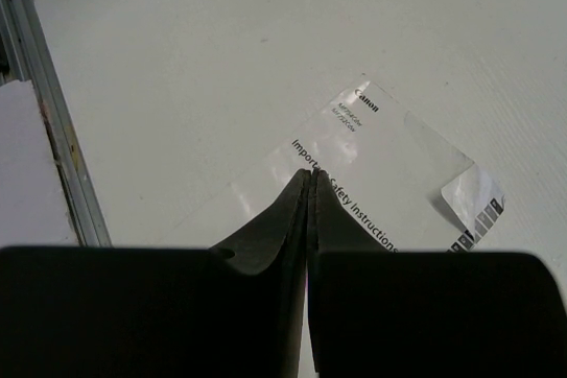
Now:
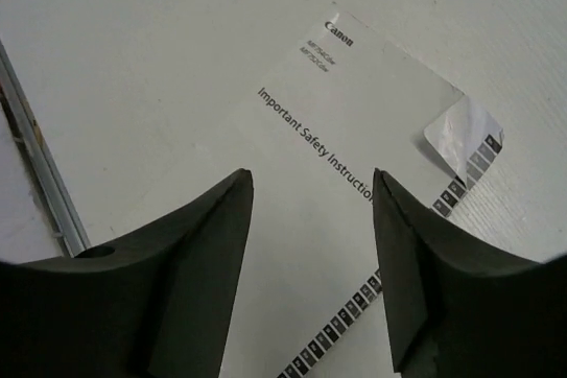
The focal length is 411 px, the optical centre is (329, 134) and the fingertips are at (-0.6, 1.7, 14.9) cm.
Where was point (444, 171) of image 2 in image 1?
[455, 226]
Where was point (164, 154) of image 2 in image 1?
[200, 188]
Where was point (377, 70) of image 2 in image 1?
[399, 135]
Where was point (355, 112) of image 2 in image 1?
[377, 169]
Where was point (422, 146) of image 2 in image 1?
[436, 203]
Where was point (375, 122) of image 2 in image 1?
[395, 179]
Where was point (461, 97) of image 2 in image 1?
[471, 165]
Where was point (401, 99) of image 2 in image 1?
[419, 162]
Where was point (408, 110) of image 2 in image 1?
[425, 171]
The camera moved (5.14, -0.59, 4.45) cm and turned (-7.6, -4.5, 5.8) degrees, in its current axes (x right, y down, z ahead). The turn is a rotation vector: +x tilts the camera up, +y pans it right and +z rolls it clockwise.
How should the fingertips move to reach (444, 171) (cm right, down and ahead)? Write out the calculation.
In image 1: (455, 226)
Lens distortion: small
With the camera's turn undone = (455, 226) rotated by (7.6, 4.5, -5.8) degrees = (495, 157)
Disparity in x = 495 - 444 = 51 px
Pixels from centre = 495 - 329 = 166 px
Depth = (focal length · move right - pixels from centre · move ahead) / disparity = (411 · 5.14 - 166 · 4.45) / 51 = (2112.54 - 738.7) / 51 = 1373.84 / 51 = 26.9 cm
Right of the camera = (x - centre x) · depth / focal length = (444 - 329) · 26.9 / 411 = 7.5 cm
Down from the camera = (y - centre y) · depth / focal length = (171 - 134) · 26.9 / 411 = 2.4 cm
Offset = (right, down, depth) - fingertips = (7.5, 2.4, 26.9) - (-0.6, 1.7, 14.9) = (8.1, 0.7, 12.0) cm
Between the fingers? no
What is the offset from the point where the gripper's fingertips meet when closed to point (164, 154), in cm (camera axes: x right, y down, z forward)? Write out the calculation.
In image 1: (200, 188)
Lens distortion: small
With the camera's turn undone = (200, 188) rotated by (7.6, 4.5, -5.8) degrees = (239, 143)
Disparity in x = 239 - 164 = 75 px
Pixels from centre = 239 - 329 = -90 px
Depth = (focal length · move right - pixels from centre · move ahead) / disparity = (411 · 5.14 - (-90) · 4.45) / 75 = (2112.54 - (-400.5)) / 75 = 2513.04 / 75 = 33.5 cm
Right of the camera = (x - centre x) · depth / focal length = (164 - 329) · 33.5 / 411 = -13.4 cm
Down from the camera = (y - centre y) · depth / focal length = (154 - 134) · 33.5 / 411 = 1.6 cm
Offset = (right, down, depth) - fingertips = (-13.4, 1.6, 33.5) - (-0.6, 1.7, 14.9) = (-12.8, -0.1, 18.6) cm
Between the fingers? no
